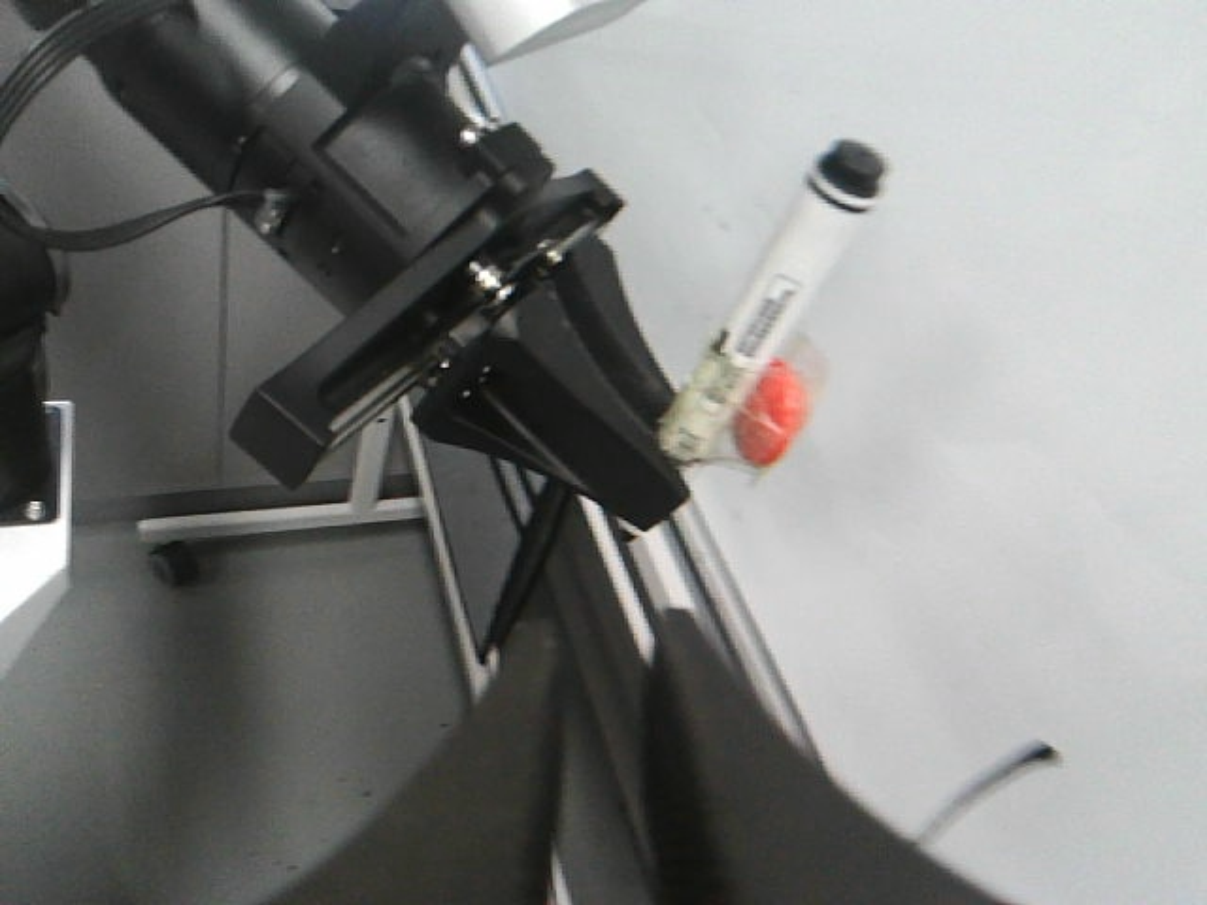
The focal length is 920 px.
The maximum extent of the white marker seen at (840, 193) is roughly 3.6 inches.
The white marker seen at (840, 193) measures 0.5 inches across.
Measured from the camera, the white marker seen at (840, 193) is 7.5 inches away.
